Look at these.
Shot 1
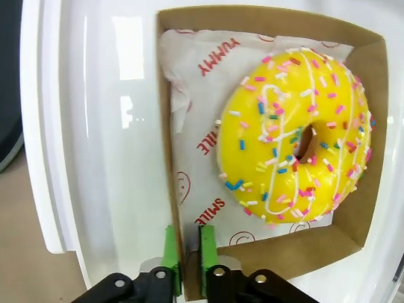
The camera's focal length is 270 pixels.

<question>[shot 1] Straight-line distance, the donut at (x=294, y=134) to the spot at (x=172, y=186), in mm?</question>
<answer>61</answer>
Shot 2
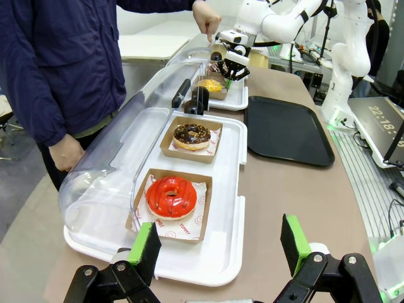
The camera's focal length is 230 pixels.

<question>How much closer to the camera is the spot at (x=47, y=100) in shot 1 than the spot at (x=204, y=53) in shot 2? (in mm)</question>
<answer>548</answer>
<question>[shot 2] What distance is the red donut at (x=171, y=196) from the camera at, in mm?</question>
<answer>410</answer>
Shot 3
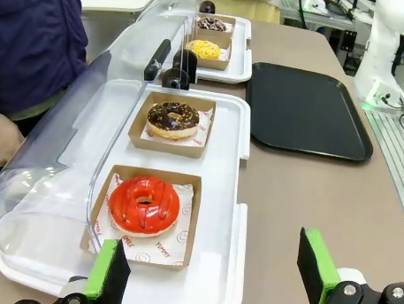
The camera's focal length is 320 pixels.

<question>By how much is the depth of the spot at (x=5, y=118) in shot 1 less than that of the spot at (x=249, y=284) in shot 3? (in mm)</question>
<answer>254</answer>
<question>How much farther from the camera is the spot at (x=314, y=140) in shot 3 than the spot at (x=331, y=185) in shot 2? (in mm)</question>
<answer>105</answer>
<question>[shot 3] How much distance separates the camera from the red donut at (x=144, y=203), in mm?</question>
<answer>435</answer>
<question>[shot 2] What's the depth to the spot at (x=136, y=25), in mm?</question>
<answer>1973</answer>
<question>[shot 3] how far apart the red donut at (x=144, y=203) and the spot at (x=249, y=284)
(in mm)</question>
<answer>178</answer>
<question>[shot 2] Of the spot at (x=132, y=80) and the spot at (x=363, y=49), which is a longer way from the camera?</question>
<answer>spot at (x=132, y=80)</answer>
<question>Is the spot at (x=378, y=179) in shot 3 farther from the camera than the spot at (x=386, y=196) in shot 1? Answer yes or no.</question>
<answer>yes</answer>
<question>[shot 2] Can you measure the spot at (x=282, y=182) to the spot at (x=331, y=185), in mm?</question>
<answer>134</answer>
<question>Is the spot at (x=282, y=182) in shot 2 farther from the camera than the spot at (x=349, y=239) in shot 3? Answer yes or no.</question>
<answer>yes</answer>
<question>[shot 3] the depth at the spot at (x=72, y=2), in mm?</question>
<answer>618</answer>
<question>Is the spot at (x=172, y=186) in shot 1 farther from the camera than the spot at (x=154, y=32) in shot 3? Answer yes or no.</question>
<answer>no</answer>
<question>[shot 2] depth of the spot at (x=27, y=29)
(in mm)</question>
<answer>354</answer>
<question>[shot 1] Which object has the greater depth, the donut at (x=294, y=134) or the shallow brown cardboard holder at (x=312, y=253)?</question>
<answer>shallow brown cardboard holder</answer>
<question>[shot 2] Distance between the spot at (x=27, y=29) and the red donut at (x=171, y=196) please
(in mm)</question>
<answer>504</answer>
